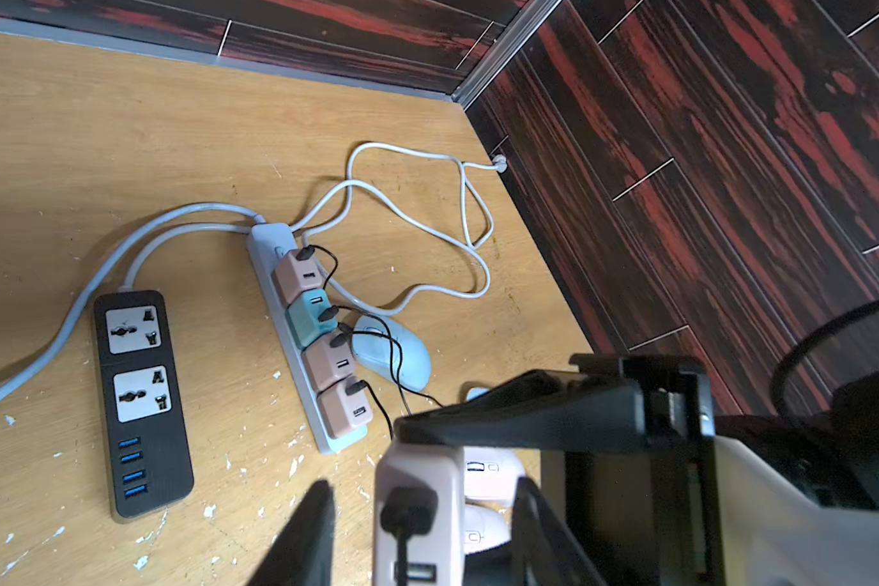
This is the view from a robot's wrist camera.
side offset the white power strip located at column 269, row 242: left 154 mm
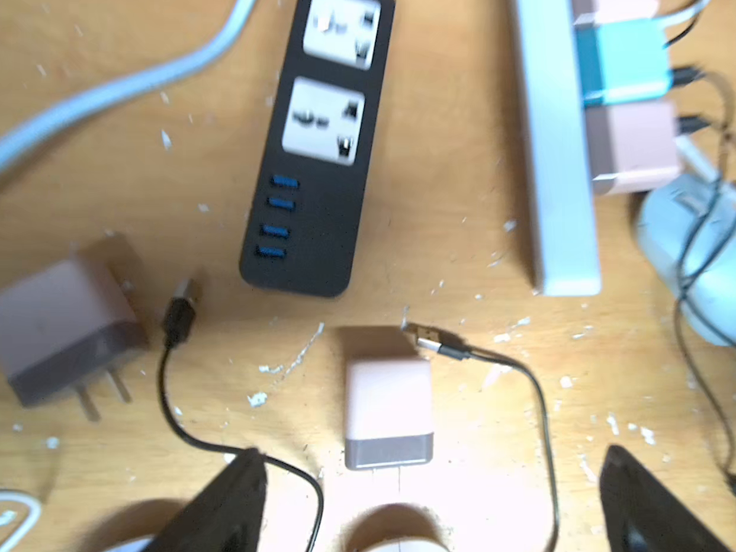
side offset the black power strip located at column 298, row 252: left 56 mm
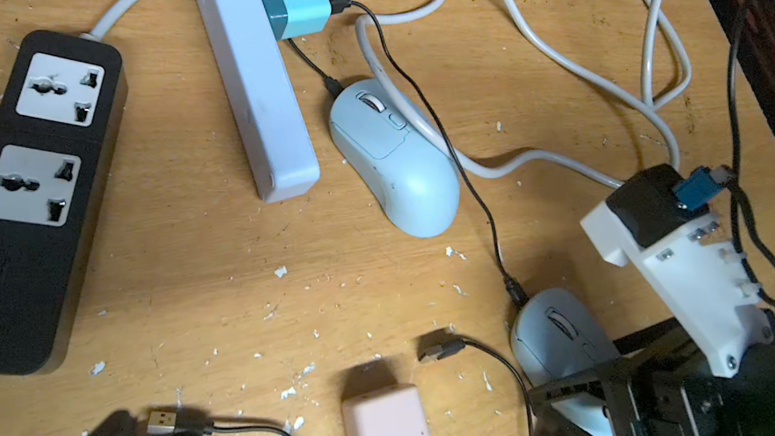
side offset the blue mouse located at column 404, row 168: right 49 mm
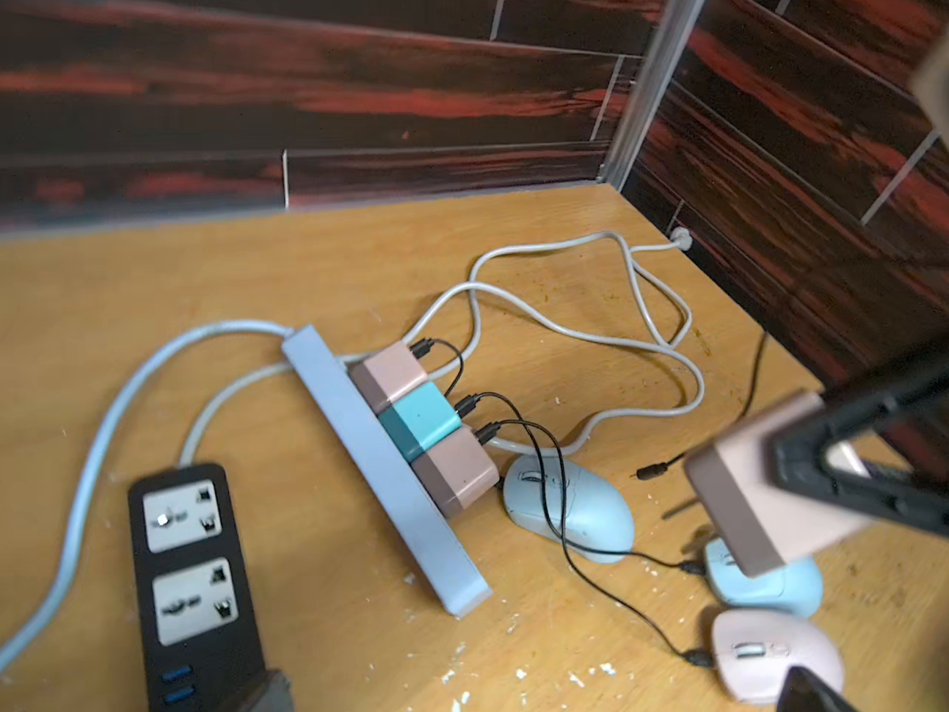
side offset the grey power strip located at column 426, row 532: left 59 mm
